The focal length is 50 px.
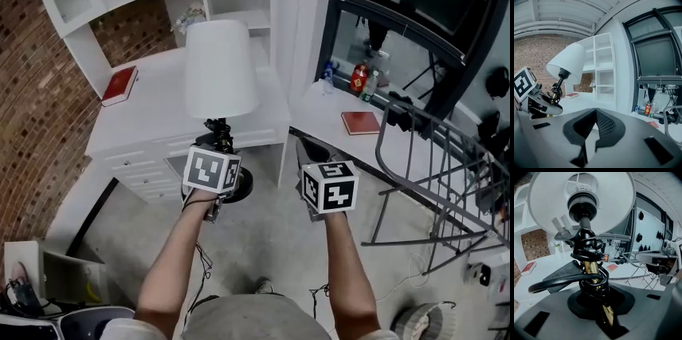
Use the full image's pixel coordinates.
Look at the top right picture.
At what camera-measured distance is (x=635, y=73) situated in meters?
0.823

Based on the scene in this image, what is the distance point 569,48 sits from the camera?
16.4 centimetres

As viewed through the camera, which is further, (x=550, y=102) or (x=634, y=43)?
(x=634, y=43)

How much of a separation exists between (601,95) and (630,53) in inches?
38.50

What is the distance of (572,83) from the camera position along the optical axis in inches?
9.75

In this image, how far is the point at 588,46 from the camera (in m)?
0.983

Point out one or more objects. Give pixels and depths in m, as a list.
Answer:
- lamp (567, 60): 0.142 m

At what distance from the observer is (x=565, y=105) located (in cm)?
62.4

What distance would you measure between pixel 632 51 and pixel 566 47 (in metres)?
1.127

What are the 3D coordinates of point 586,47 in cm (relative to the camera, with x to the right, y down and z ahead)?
(-24.9, -80.8, 99.6)

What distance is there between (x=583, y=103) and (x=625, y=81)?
0.730m

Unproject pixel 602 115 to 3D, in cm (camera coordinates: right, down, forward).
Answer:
(0.7, 5.6, 8.4)

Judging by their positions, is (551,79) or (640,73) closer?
(640,73)

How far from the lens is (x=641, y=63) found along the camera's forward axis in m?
0.760

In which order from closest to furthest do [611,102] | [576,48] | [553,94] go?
[553,94] → [576,48] → [611,102]

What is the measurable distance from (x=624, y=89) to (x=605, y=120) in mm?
826

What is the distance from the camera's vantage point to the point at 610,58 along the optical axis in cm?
89.3

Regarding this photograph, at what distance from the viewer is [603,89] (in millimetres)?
1125
